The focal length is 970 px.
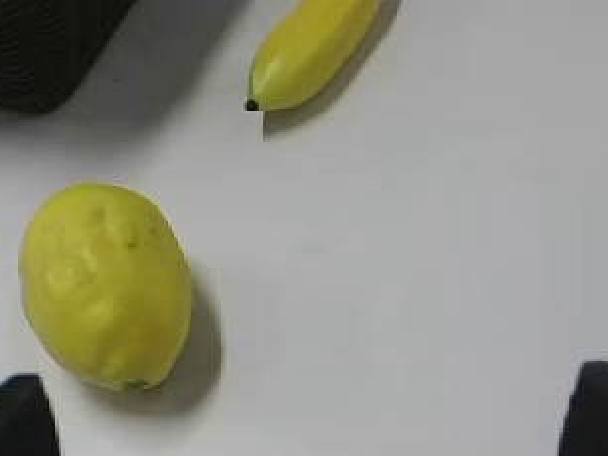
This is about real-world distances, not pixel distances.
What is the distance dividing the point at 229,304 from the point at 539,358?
132 mm

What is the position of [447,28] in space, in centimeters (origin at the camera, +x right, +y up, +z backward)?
(7.7, 10.7, -52.0)

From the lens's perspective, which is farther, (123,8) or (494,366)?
(123,8)

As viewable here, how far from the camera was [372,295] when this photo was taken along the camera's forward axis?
0.41m

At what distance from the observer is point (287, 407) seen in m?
0.39

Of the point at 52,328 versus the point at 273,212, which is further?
the point at 273,212

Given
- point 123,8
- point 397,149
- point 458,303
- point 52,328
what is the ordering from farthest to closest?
point 123,8 > point 397,149 > point 458,303 > point 52,328

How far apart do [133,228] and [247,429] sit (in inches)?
3.59

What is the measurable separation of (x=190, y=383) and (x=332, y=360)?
0.06m

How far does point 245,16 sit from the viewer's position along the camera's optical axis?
54.0 cm

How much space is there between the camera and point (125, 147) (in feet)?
1.58

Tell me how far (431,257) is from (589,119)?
11.4cm

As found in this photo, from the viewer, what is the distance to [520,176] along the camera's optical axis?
1.470ft

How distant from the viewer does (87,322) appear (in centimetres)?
35.4

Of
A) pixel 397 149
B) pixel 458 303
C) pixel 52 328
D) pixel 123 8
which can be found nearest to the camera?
pixel 52 328

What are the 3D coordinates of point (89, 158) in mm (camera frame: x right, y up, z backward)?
(-105, 34, -479)

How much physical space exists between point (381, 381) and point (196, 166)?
0.15 m

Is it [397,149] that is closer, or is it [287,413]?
[287,413]

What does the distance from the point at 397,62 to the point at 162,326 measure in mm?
215

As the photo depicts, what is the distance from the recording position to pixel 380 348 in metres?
0.40

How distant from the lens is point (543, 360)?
387 millimetres

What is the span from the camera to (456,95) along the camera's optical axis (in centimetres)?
48.6

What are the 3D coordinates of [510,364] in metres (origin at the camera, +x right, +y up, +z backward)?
(0.083, -0.055, -0.387)
